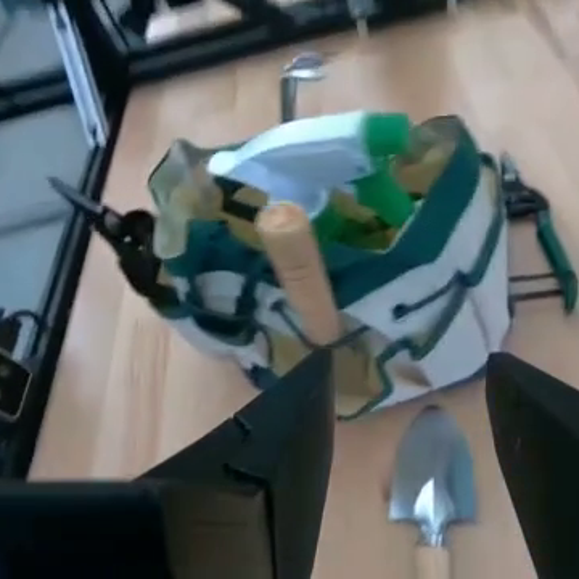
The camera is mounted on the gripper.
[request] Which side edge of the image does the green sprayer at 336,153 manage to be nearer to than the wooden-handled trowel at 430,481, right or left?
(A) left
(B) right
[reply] (A) left
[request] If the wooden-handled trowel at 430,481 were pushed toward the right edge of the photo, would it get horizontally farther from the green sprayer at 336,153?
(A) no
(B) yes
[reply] (B) yes
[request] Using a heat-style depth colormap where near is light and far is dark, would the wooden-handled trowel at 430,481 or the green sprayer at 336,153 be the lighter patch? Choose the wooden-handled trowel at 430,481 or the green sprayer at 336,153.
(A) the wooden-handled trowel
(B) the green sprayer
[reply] (B) the green sprayer
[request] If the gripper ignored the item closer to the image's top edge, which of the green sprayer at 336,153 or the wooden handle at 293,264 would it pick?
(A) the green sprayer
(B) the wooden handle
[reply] (B) the wooden handle
